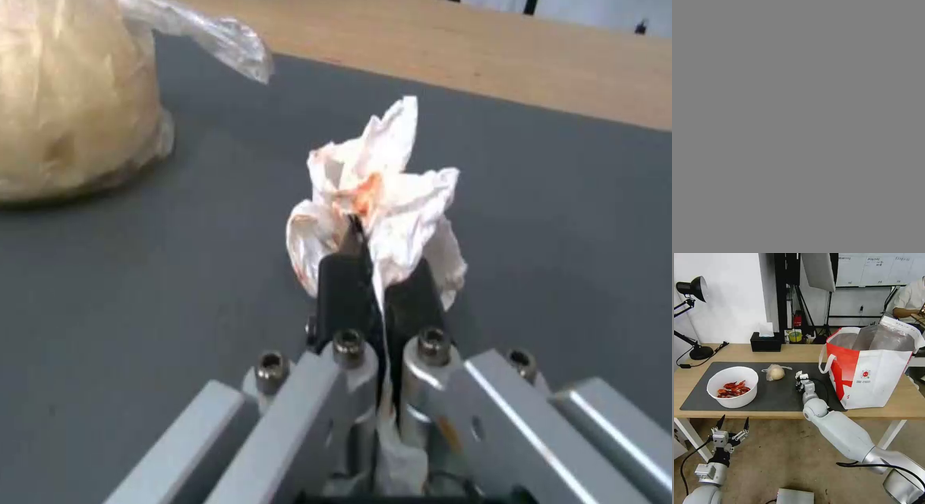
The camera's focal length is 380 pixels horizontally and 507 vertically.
### quick q: the spot at pixel <218, 227> under 5.7 cm from the cam?
Nope

### How far are the spot at pixel <35, 237> and the spot at pixel <559, 161> from each other in centimetres? Leave out the unit.
23.4

### i need the depth for the spot at pixel <510, 38>
Measure in centimetres. Leave out the unit.
36.2

### Tell me the distance from the camera to the spot at pixel <622, 352>. Measure in centimetres. Leave out the unit.
12.1

### What is the distance between the camera and the spot at pixel <35, 237> in centimetres? Leave out the unit.
13.0

### Determine whether the spot at pixel <248, 39> or the spot at pixel <633, 323> is closer to the camera.
spot at pixel <633, 323>

### please estimate depth for the spot at pixel <559, 161>
Measure in centimetres. Leave out the unit.
20.0

